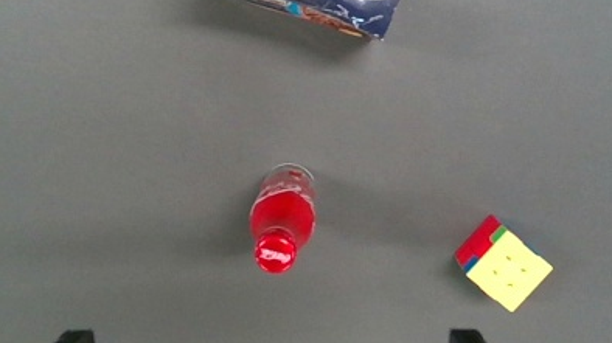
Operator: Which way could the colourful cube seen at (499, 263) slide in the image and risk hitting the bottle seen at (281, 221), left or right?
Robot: left
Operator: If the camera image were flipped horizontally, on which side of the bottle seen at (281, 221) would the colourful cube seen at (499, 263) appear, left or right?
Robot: left
